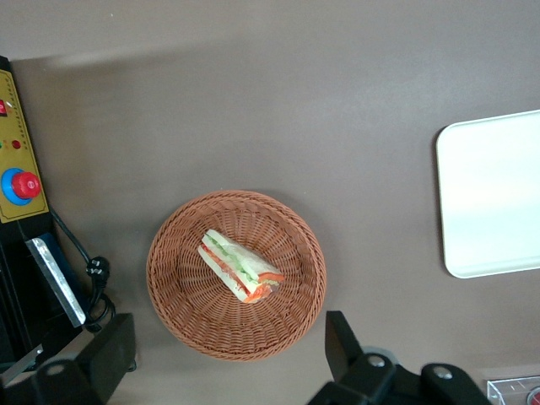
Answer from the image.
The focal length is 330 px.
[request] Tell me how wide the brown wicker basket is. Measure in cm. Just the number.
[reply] 28.8
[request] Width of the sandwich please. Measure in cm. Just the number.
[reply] 6.5
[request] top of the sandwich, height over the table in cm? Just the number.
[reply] 11.5
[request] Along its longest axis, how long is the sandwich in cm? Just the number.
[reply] 14.4
